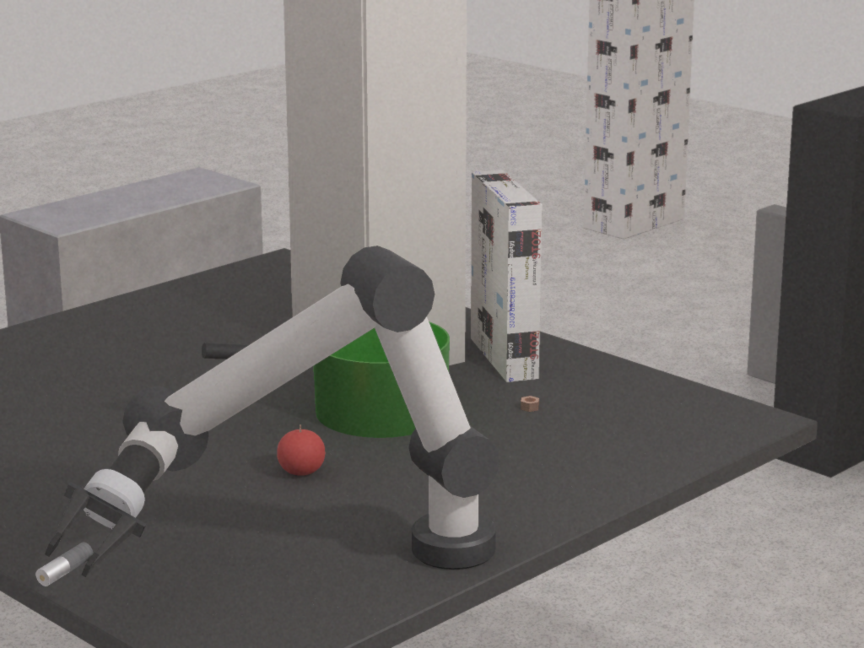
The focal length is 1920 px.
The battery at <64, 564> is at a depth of 2.1 m.
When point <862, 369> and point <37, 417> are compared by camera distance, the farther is point <862, 369>.
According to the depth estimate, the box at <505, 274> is 2.9 m from the camera.
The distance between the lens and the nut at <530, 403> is 2.8 m.
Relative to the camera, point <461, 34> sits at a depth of 2.8 m.
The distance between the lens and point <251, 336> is 3.1 m.
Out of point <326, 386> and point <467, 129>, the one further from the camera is point <467, 129>.
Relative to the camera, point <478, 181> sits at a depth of 3.0 m.
